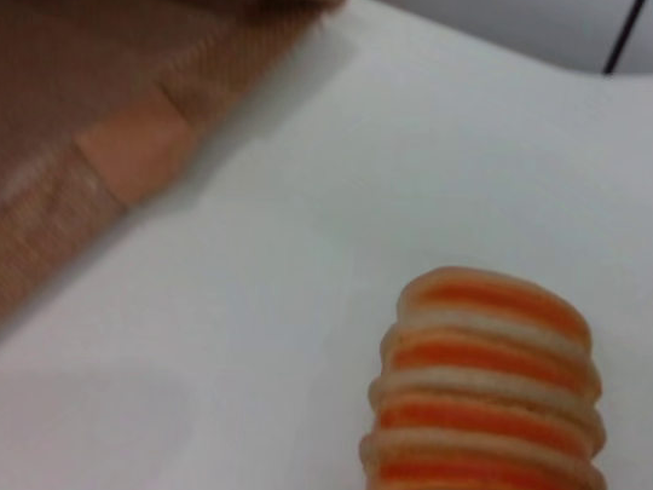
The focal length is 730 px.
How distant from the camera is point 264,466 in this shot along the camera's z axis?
0.726 ft

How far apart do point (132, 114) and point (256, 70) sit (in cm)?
5.3

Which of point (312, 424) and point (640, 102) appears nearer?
point (312, 424)

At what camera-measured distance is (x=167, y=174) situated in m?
0.269

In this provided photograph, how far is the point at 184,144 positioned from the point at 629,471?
7.27 inches

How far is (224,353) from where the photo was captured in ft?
0.789

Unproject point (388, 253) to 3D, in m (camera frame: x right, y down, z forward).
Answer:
(0.022, 0.003, 0.260)

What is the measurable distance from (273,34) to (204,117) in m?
0.051

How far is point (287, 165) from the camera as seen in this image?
0.923 ft

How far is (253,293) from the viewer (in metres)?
0.252

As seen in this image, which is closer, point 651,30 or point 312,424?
point 312,424

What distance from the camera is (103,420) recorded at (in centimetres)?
22.8

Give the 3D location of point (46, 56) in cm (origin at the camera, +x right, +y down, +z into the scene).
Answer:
(-11.6, -7.8, 30.3)

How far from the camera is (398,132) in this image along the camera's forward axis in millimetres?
290

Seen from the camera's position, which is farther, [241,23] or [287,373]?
[241,23]

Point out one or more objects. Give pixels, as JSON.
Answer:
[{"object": "bread", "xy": [485, 391]}]

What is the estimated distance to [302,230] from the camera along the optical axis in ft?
0.872
